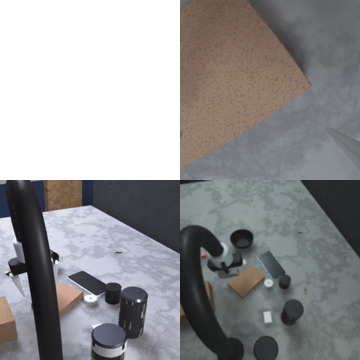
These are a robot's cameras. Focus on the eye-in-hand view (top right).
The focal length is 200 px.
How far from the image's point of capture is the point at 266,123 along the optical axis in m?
0.16

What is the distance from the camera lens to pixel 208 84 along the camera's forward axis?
0.411 ft

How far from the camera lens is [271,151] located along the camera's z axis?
167mm

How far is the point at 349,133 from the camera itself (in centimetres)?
16.6

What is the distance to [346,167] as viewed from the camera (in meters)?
0.18

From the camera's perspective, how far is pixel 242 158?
0.552 feet

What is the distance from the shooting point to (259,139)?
163 millimetres

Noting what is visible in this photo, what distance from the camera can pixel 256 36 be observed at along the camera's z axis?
118 mm

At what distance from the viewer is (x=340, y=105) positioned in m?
0.16
